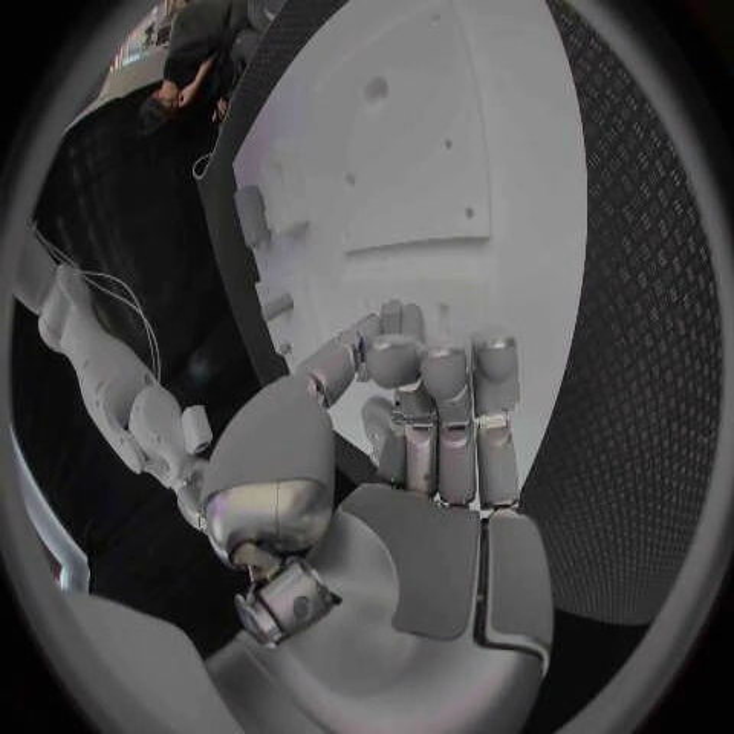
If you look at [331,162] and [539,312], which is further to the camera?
[331,162]

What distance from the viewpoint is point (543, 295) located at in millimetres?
85

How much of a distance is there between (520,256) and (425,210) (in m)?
0.056

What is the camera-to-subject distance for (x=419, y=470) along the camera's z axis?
8.9 cm

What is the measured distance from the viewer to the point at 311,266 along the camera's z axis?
19.7cm

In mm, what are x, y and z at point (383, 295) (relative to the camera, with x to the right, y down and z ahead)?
(9, -43, 150)

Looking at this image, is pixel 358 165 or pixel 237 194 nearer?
pixel 358 165

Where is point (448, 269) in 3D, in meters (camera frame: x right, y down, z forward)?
(0.047, -0.048, 0.115)

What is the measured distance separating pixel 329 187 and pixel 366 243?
0.052m

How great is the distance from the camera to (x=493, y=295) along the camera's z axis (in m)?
0.105

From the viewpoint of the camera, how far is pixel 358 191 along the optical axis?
4.89 inches

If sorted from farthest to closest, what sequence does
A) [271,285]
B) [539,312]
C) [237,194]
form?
[271,285] → [237,194] → [539,312]

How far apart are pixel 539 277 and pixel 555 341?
31mm

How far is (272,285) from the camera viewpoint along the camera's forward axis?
0.261 meters

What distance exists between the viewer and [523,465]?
13.3 centimetres

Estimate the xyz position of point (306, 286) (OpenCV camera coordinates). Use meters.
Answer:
(-0.069, -0.070, 0.212)

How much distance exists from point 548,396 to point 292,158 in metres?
0.249

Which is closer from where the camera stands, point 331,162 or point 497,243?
point 497,243

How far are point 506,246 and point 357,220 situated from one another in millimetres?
99

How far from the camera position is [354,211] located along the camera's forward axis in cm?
13.4

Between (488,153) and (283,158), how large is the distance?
6.37 inches

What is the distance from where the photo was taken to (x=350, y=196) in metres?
0.130

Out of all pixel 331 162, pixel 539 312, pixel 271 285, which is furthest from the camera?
pixel 271 285
